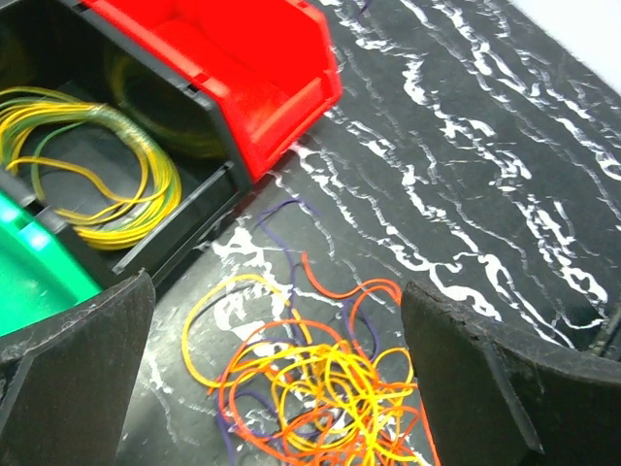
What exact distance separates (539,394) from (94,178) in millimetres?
286

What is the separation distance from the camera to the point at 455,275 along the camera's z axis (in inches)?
13.52

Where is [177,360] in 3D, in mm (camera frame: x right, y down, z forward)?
(-83, 79, 254)

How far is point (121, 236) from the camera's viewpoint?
249 millimetres

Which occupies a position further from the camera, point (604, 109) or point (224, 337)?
point (604, 109)

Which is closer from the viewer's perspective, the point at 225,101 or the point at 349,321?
the point at 225,101

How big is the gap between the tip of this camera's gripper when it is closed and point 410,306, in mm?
47

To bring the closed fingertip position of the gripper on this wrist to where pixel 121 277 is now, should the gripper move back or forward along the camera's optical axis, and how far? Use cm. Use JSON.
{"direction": "forward", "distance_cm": 7.2}

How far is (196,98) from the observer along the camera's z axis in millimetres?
246

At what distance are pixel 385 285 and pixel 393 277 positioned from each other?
0.011m

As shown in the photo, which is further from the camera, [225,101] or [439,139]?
[439,139]

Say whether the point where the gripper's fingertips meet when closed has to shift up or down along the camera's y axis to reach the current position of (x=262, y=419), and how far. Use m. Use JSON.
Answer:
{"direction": "down", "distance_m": 0.096}

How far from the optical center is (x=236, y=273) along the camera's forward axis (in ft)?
0.951

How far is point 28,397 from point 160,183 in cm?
22.9

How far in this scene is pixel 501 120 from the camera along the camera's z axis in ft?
1.451

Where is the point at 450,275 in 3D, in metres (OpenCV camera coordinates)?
(0.111, 0.034, 0.342)

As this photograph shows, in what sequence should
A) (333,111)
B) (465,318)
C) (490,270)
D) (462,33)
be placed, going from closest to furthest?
(465,318)
(490,270)
(333,111)
(462,33)

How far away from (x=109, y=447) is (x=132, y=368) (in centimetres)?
2.3

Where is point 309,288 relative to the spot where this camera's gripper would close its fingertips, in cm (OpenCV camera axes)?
(1.2, 2.1, 15.2)

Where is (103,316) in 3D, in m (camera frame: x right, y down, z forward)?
(-0.054, 0.022, 0.105)

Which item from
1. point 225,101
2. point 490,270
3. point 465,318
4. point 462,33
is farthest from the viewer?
point 462,33

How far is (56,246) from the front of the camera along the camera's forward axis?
0.622 feet

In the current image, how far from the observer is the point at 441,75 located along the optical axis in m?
0.447

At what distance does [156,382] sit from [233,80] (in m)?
0.252

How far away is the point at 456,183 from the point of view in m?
0.387

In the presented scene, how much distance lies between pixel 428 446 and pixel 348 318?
0.316 feet

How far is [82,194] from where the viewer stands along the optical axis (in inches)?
10.80
